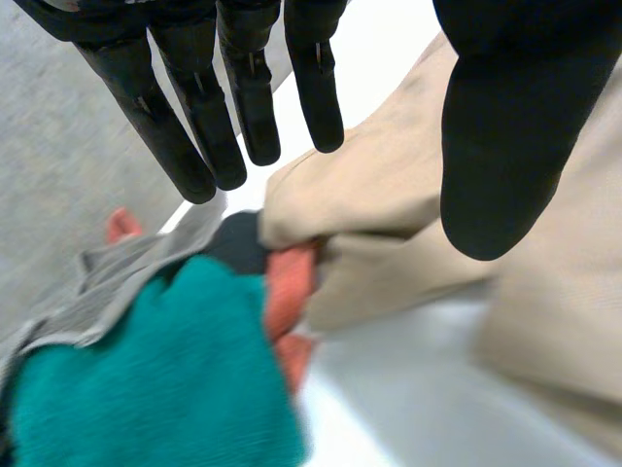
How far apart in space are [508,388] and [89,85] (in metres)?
0.612

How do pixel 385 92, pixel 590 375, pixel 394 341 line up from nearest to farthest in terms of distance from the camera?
pixel 590 375 → pixel 394 341 → pixel 385 92

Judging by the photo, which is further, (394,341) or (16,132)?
(16,132)

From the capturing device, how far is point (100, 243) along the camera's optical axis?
0.596m

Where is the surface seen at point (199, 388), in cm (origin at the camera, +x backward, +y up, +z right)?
(-23.2, -9.3, -6.9)

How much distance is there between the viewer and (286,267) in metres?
0.332

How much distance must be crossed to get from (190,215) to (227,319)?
26.6cm

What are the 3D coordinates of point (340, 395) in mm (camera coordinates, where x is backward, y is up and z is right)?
(-245, -102, 18)

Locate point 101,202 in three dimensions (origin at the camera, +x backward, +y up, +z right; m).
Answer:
(-0.583, 0.052, -0.324)

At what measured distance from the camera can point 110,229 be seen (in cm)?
59.7

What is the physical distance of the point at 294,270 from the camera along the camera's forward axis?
31.7 centimetres

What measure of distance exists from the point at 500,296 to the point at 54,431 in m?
0.252

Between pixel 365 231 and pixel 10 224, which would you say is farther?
pixel 10 224

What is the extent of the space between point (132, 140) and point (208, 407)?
0.489 meters

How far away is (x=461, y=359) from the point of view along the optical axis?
0.215 m

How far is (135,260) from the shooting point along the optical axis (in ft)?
1.423

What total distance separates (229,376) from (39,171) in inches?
18.26

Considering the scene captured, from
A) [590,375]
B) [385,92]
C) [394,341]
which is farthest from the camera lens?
[385,92]

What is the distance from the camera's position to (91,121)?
54.8 centimetres

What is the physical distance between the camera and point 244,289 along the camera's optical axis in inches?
12.05

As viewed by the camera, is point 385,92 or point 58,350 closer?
point 58,350

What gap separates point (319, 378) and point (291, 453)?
0.050 m

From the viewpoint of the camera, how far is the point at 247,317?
0.282 m
